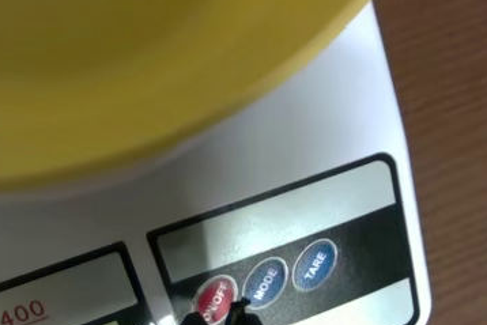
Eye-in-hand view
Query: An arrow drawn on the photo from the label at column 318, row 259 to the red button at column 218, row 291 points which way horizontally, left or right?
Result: left
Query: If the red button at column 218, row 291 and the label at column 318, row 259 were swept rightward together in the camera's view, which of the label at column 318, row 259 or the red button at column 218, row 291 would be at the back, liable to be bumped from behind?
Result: the red button
